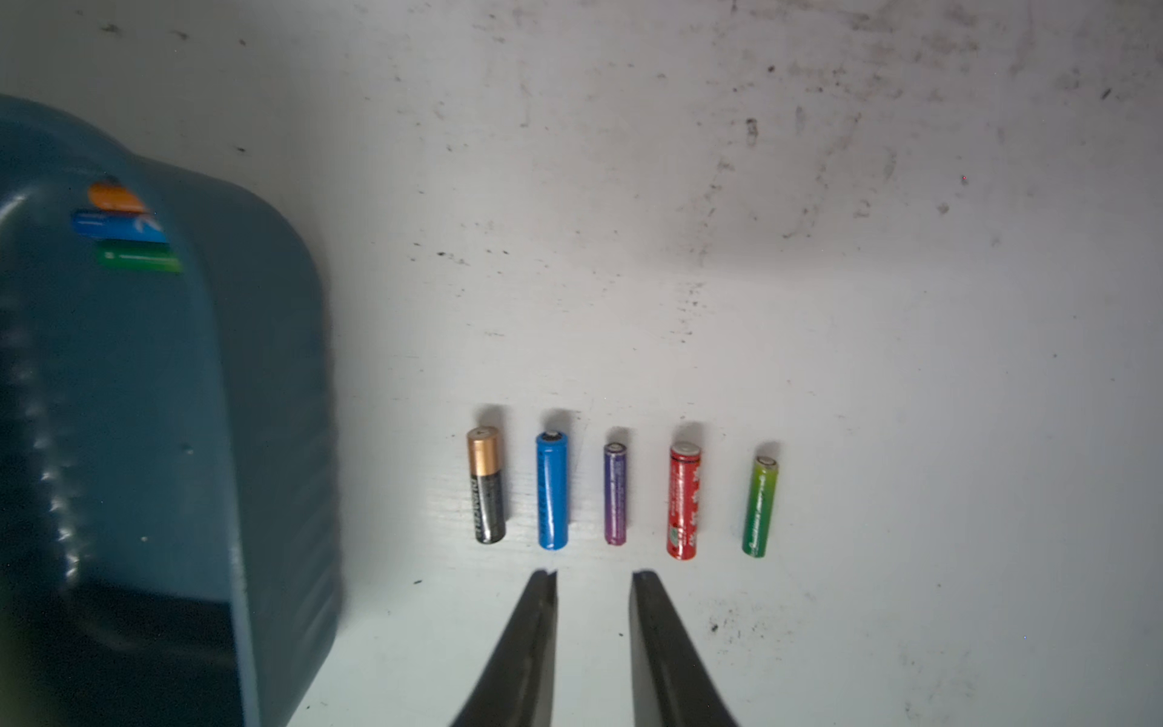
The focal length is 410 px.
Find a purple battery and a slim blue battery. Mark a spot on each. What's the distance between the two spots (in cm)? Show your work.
Purple battery: pixel (615, 450), depth ≈ 17.5 cm
Slim blue battery: pixel (551, 440), depth ≈ 17.4 cm
Difference in the image plane ≈ 2.8 cm
Depth difference = 17.5 - 17.4 = 0.1 cm
Straight-line distance = √(difference in the image plane² + depth difference²) = √(2.8² + 0.1²) = 2.8 cm
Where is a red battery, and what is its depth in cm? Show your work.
Location: (684, 452)
Edge pixels: (681, 560), (686, 442)
Span in the image = √((686 - 681)² + (560 - 442)²) = 118 px
Actual span ≈ 5.0 cm
Distance from the camera = focal length · actual span / span in the image = 410 · 5.0 / 118 = 17.4 cm
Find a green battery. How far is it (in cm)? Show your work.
Location: (765, 473)
Edge pixels: (753, 556), (767, 457)
Span in the image = √((767 - 753)² + (556 - 457)²) = 100 px
Actual span ≈ 4.4 cm
Distance from the camera = focal length · actual span / span in the image = 410 · 4.4 / 100 = 18.0 cm
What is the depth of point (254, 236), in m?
0.133
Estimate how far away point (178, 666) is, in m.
0.210
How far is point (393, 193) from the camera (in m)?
0.161
